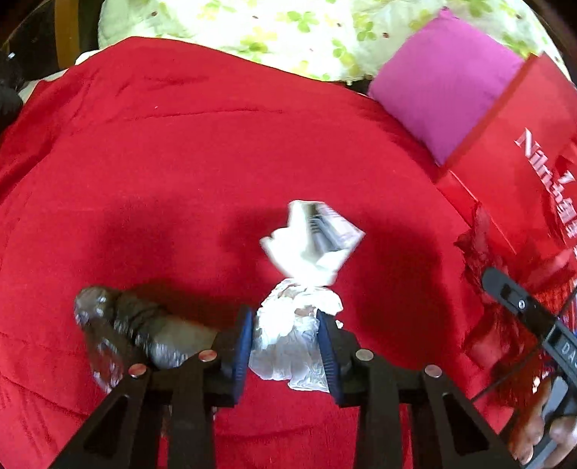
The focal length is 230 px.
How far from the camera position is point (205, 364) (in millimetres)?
68

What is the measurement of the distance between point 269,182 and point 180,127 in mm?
152

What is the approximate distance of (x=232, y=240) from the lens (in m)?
0.20

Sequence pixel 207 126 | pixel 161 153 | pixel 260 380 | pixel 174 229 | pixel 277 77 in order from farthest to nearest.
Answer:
1. pixel 277 77
2. pixel 207 126
3. pixel 161 153
4. pixel 174 229
5. pixel 260 380

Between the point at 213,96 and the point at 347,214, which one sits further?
the point at 213,96

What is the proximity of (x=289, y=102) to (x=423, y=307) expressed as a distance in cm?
36.1

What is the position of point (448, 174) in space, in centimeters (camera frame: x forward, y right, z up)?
(29.6, 24.9, 9.9)

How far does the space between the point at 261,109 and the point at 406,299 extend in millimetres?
319

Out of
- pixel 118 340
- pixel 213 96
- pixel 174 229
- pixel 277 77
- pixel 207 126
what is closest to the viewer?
pixel 118 340

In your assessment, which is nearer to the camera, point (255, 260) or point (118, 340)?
point (118, 340)

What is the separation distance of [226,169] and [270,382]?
205mm

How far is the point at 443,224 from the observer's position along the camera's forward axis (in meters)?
0.28

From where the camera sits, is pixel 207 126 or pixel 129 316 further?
pixel 207 126

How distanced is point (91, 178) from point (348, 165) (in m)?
0.32

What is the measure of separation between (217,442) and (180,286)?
122mm

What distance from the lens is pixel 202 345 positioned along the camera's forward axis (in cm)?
10.8

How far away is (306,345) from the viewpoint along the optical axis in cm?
10.0

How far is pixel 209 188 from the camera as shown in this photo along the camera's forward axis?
219mm

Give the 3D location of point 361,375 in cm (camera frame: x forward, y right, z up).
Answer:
(6.7, 2.5, -4.8)

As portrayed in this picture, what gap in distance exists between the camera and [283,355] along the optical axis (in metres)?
0.10

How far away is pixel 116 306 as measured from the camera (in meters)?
0.11

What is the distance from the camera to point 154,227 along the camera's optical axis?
18.4 cm

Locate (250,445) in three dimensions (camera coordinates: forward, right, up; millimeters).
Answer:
(112, -26, -145)
